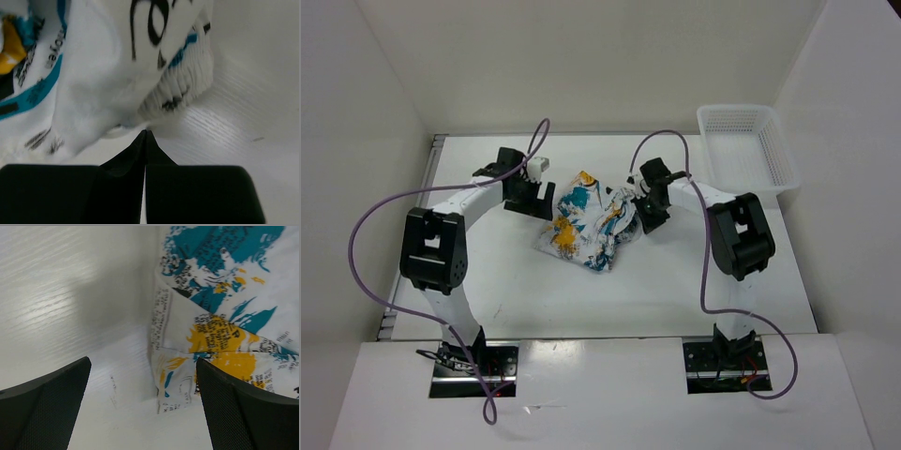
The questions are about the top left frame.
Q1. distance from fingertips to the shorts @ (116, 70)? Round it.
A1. approx. 7 centimetres

